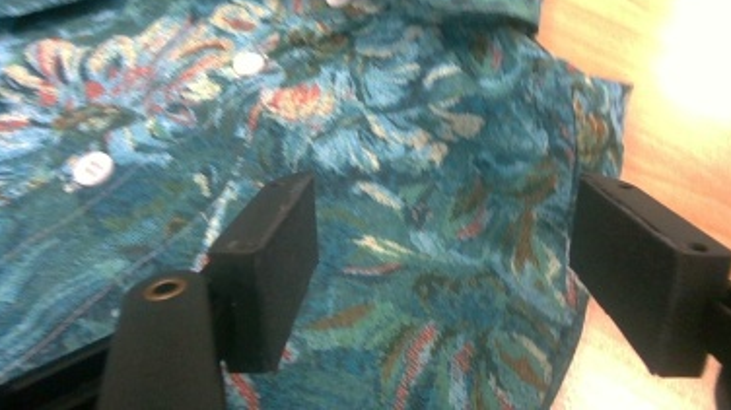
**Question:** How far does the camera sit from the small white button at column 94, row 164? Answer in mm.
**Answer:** about 151 mm

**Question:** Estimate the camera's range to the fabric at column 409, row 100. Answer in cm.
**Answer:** about 16.8 cm

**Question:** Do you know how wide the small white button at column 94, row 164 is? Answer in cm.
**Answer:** about 1.4 cm

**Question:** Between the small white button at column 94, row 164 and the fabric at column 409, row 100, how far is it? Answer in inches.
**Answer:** about 4.6 in

